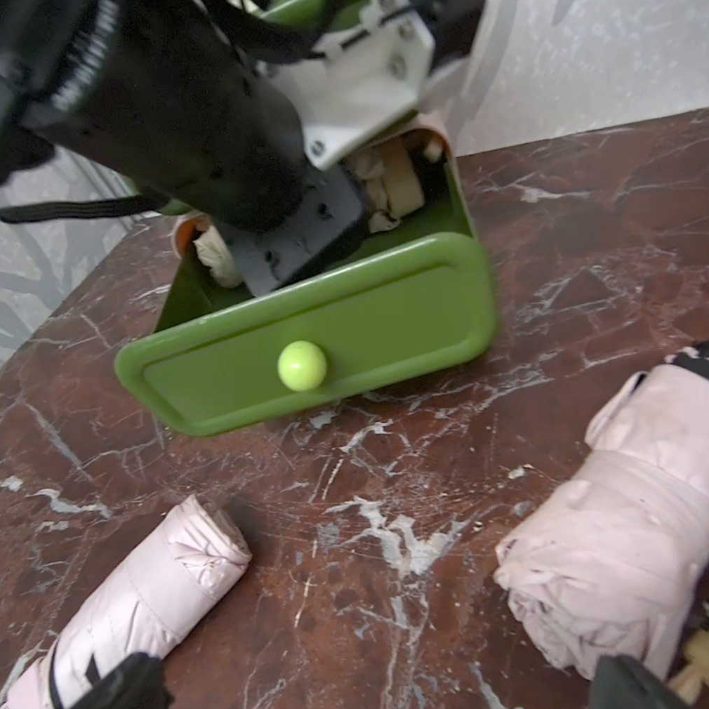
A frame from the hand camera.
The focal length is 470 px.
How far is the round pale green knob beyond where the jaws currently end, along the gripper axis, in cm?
It's 15.2 cm.
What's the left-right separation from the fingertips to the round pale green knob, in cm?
Around 3.9 cm left.
